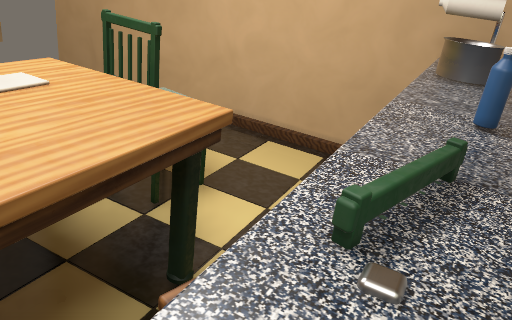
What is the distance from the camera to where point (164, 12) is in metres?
3.877

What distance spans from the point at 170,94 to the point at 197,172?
0.339 m

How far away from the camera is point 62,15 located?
4.510 metres

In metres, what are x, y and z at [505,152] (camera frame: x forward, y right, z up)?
(1.141, 0.674, 0.020)

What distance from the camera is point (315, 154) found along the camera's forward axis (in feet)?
11.130

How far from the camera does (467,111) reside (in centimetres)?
150.9

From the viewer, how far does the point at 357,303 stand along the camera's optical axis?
530mm

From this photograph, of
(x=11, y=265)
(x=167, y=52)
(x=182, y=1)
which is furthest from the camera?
(x=167, y=52)

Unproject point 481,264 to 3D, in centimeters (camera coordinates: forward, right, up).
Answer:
(64.1, 34.2, -15.9)

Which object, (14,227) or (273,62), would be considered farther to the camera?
(273,62)

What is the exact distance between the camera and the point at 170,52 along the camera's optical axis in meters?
3.984

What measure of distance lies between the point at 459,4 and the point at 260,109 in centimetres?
182.8

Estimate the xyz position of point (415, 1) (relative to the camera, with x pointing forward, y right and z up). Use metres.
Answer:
(2.875, 1.085, 1.079)

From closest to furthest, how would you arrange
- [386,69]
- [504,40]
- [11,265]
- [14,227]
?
[14,227] → [11,265] → [504,40] → [386,69]

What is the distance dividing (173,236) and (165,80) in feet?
8.701

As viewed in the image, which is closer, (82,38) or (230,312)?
(230,312)

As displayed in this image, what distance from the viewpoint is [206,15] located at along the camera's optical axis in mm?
3678

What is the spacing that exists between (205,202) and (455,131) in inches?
61.15

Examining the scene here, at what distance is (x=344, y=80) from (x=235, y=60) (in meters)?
0.986

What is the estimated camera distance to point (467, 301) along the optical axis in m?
0.559

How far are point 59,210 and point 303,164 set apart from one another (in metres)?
2.303

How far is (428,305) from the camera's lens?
0.542 metres

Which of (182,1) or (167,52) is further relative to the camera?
(167,52)
